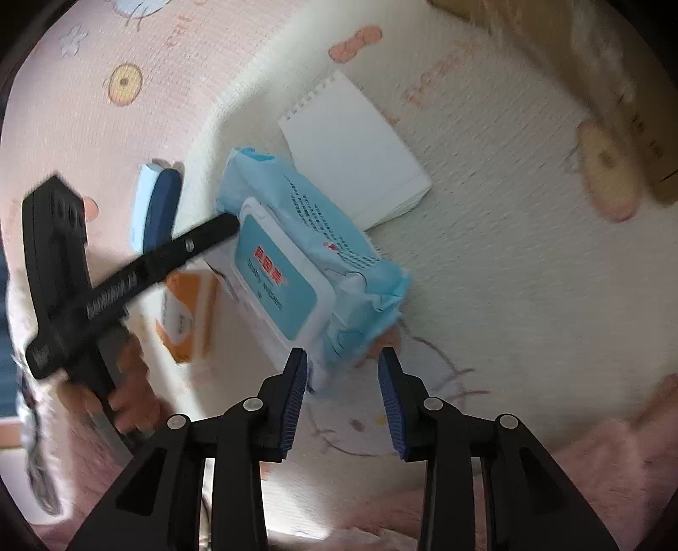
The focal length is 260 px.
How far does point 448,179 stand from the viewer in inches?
5.41

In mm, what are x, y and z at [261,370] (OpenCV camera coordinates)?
(-76, 81, 232)

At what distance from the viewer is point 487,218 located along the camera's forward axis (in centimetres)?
12.8

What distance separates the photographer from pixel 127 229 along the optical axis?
0.40 meters

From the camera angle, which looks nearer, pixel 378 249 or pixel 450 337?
pixel 450 337

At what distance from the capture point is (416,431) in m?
0.07

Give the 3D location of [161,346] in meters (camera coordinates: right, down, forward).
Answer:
(-0.323, 0.109, 0.380)

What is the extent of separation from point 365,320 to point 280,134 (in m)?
0.19

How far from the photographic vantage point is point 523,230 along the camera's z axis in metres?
0.12

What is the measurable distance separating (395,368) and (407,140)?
0.14 metres

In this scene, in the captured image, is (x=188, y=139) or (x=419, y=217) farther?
(x=188, y=139)

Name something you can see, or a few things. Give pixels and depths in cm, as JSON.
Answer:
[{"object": "notepad", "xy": [356, 152], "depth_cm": 16.8}, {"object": "pack", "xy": [305, 263], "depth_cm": 13.3}]

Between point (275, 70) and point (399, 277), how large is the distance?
26.2 centimetres

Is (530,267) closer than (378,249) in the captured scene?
Yes

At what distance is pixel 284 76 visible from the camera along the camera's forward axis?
0.20m

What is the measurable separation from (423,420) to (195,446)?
0.07m

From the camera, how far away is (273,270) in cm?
14.8

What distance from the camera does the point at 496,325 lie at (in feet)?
0.42
